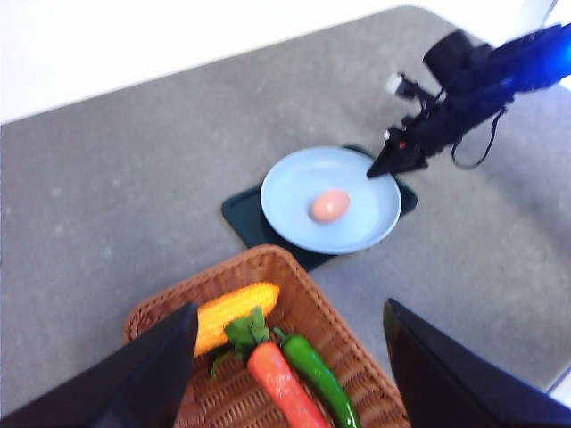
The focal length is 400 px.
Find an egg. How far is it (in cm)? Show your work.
Pixel: (330, 205)
Opposite edges: (315, 220), (344, 191)
Apparent size = sqrt((344 - 315)^2 + (220 - 191)^2) = 41 px
True size ≈ 6.4 cm
Distance = focal length * true size / apparent size = 400 * 6.4 / 41 = 62.4 cm
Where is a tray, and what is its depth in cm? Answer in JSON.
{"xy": [241, 215], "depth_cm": 60.0}
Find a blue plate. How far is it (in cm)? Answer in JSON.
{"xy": [294, 183], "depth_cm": 65.1}
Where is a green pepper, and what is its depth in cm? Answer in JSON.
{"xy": [321, 375], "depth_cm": 41.4}
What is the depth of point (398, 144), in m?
0.62
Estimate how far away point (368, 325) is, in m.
0.50
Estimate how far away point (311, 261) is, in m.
0.56
